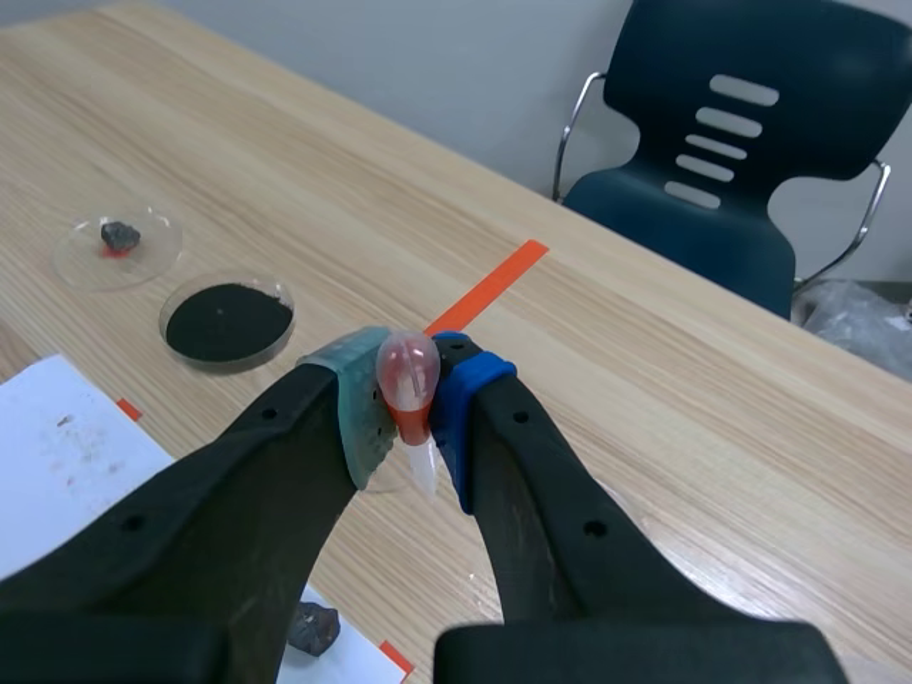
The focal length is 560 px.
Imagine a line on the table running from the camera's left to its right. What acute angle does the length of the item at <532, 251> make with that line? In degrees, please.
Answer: 52
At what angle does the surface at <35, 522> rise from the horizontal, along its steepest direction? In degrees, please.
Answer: 1
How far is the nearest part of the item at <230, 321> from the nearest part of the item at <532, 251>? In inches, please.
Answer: 3.7
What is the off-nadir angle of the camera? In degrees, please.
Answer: 40
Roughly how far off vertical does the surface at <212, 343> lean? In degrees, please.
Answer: 86
